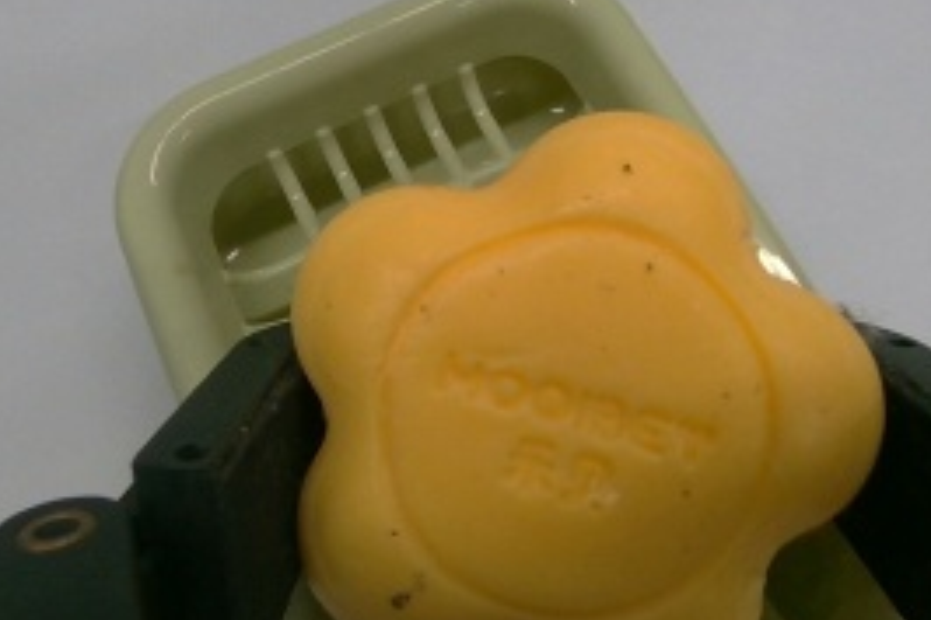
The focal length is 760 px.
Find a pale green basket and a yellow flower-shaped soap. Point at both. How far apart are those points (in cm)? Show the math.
Pale green basket: pixel (411, 99), depth ~ 12.9 cm
Yellow flower-shaped soap: pixel (600, 397), depth ~ 6.7 cm
Gap in the image plane ~ 5.1 cm
Depth gap = 12.9 - 6.7 = 6.2 cm
Distance = sqrt(gap in the image plane**2 + depth gap**2) = sqrt(5.1**2 + 6.2**2) = 8.0 cm
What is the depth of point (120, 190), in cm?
11.3
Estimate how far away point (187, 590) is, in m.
0.068
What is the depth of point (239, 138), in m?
0.121
